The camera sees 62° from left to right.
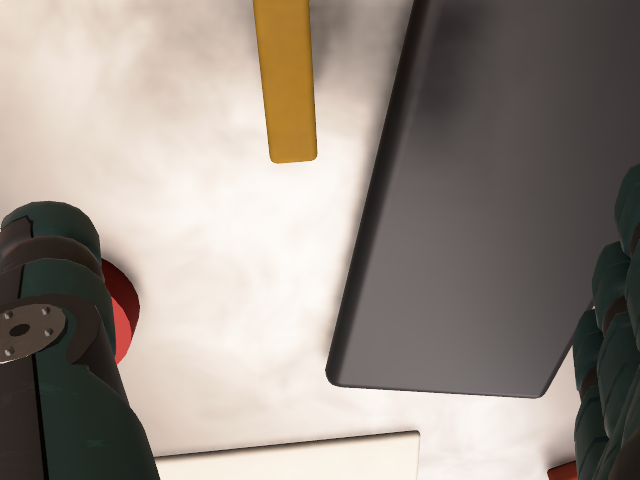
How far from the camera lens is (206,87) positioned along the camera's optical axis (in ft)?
0.854

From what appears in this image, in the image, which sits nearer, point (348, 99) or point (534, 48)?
point (534, 48)

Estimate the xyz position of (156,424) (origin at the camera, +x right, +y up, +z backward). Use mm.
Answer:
(-118, -133, -384)

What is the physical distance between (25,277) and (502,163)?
0.221m

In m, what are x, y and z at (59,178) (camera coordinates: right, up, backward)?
(-0.136, 0.032, -0.279)

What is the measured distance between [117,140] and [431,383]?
24.3 cm

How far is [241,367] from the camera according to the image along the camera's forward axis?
36.1 cm

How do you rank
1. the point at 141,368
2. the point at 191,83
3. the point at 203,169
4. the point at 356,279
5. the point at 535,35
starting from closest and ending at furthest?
the point at 535,35
the point at 191,83
the point at 203,169
the point at 356,279
the point at 141,368

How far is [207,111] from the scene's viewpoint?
266mm

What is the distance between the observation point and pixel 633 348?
13.2 centimetres

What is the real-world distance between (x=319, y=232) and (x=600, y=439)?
0.626ft

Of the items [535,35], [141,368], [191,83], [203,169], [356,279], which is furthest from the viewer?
[141,368]

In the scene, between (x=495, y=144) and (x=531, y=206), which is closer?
(x=495, y=144)

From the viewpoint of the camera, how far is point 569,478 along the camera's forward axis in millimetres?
436

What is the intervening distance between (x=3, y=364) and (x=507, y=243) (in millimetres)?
256

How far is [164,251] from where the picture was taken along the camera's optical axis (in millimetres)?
308

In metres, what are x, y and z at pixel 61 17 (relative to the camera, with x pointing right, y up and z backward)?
(-0.116, 0.100, -0.239)

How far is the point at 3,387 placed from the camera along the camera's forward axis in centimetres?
10.0

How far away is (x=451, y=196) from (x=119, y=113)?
0.568 feet

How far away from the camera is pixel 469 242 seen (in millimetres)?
295

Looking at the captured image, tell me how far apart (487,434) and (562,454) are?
7.7 centimetres

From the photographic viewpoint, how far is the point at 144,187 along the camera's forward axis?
0.936ft
